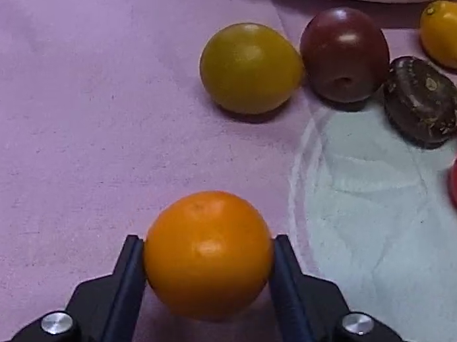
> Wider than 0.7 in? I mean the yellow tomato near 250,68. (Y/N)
Y.
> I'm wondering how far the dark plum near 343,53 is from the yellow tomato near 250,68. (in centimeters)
~4.0 cm.
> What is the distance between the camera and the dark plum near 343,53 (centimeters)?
~15.6 cm.
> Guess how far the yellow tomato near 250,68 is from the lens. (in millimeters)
~153 mm.
